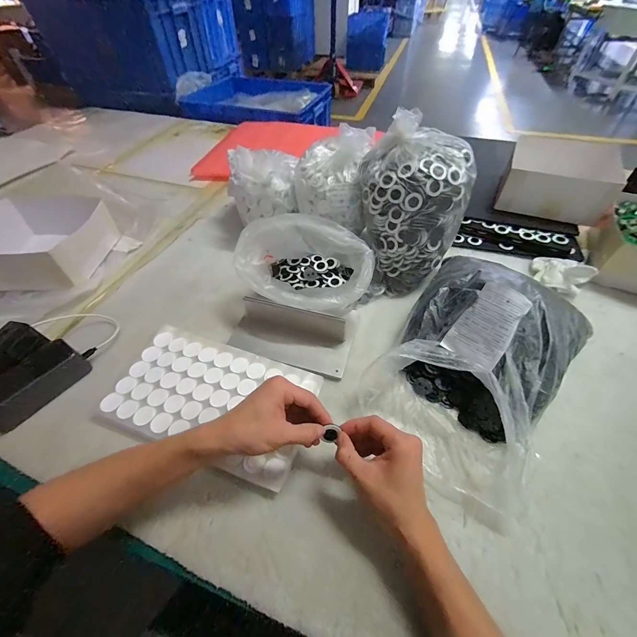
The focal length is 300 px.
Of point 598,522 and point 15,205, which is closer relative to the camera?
point 598,522

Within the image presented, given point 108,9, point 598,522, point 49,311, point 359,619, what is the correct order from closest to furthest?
point 359,619, point 598,522, point 49,311, point 108,9

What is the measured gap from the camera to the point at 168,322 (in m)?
0.521

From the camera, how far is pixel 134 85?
1.181m

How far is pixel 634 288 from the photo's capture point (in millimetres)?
578

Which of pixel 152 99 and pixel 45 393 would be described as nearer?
pixel 45 393

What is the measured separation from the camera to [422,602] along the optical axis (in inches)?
12.02

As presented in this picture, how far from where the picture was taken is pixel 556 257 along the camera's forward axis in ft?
1.968

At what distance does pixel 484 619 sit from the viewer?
9.97 inches

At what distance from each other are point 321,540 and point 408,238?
449mm

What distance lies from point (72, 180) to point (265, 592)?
855mm

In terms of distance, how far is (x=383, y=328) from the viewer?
0.522 meters

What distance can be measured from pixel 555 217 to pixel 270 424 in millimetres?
746

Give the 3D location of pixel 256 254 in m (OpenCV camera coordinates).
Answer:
(-0.108, -0.111, 0.515)

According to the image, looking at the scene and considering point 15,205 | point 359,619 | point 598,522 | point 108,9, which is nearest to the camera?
point 359,619

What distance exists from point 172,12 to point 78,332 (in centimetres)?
127.4

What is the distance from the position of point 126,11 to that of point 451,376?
5.183ft

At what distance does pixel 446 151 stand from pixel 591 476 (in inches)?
19.40

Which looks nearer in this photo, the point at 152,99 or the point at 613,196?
the point at 613,196

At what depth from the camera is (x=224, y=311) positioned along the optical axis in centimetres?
55.3

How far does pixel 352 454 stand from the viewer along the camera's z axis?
0.313m

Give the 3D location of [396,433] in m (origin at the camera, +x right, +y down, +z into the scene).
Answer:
(0.082, 0.121, 0.311)

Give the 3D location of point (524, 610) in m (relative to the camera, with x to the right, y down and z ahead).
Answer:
(0.210, 0.298, 0.303)
